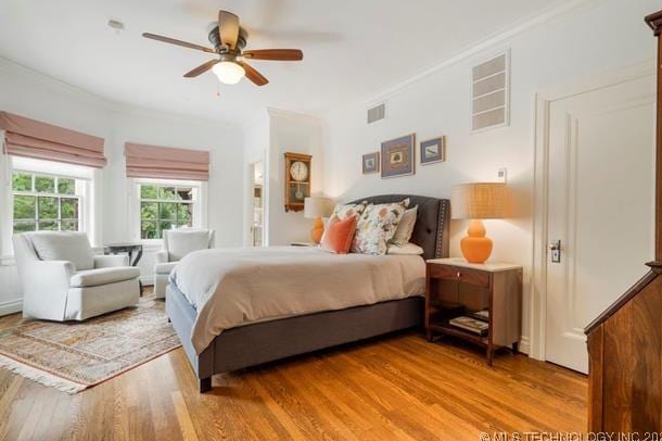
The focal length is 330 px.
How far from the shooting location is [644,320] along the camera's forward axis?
1030mm

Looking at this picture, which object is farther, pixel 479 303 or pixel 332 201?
pixel 332 201

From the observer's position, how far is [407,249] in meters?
3.08

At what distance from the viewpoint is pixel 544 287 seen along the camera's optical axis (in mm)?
2460

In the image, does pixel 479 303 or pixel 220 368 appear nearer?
pixel 220 368

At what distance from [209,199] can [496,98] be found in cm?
438

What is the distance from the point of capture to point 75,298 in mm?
3148

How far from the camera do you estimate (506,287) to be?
246 cm

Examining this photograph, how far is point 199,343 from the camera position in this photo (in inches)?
75.9

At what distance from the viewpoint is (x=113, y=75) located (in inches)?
144

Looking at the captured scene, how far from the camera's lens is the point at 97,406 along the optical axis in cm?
181

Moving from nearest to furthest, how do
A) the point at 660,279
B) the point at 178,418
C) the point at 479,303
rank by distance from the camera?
the point at 660,279
the point at 178,418
the point at 479,303

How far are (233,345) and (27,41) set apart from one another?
133 inches

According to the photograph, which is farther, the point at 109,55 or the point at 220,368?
the point at 109,55

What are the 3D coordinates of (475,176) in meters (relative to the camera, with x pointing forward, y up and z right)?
(2.95, 0.40, 1.31)

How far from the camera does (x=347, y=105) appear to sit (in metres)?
4.53

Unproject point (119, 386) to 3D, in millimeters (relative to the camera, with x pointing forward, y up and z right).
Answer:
(2042, -1035, -1321)

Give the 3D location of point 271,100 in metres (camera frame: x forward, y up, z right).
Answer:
(4.32, 1.59, -0.78)

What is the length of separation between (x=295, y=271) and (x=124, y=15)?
2367 millimetres

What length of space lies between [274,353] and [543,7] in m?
3.13

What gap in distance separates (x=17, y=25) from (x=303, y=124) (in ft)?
10.3

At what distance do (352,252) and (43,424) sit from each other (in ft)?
7.71

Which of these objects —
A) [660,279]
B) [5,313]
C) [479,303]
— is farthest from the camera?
[5,313]
